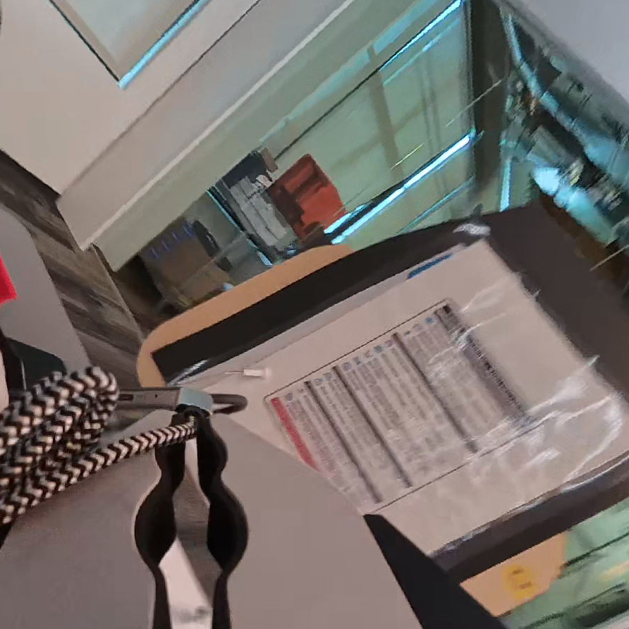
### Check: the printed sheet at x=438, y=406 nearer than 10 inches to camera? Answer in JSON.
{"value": false}

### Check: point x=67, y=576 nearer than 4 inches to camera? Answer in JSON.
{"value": true}

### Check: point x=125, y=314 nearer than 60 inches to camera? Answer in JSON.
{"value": false}

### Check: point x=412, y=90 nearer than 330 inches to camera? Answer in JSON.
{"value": true}

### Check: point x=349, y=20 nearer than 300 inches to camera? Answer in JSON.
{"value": true}

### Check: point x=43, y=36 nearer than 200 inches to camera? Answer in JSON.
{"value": true}

